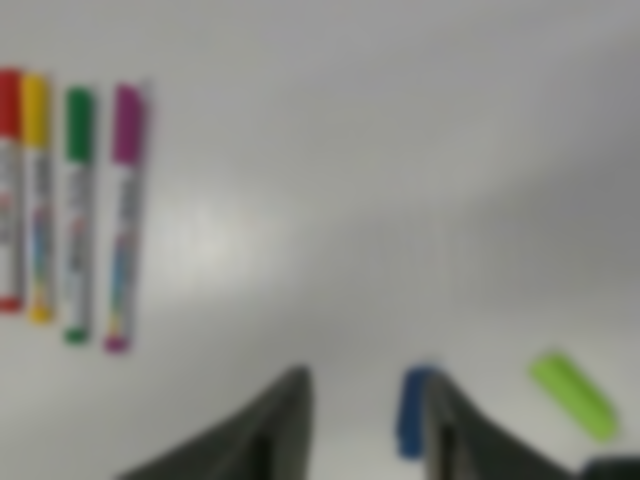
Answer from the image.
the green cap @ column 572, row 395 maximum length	4.2 centimeters
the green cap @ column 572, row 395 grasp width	1.6 centimeters
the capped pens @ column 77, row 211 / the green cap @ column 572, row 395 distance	27.2 centimeters
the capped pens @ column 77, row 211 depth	31.7 centimeters
